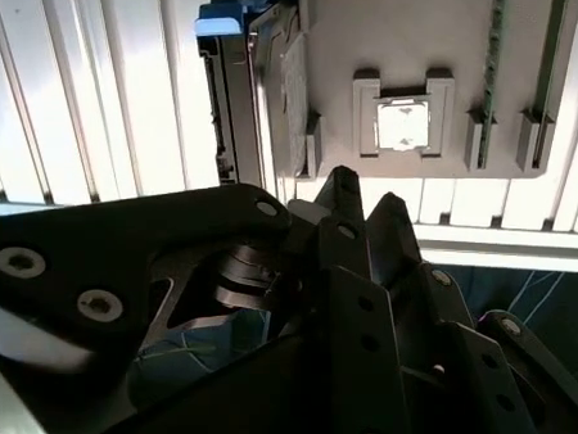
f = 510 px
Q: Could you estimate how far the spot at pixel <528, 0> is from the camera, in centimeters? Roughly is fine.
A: About 31cm
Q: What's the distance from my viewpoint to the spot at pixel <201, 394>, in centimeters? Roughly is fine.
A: About 7cm
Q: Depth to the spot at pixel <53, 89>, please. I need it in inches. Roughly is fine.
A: About 15in
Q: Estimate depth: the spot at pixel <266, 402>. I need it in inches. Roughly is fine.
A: About 3in
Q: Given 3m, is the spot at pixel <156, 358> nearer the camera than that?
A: Yes
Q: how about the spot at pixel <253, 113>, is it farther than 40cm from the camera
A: No
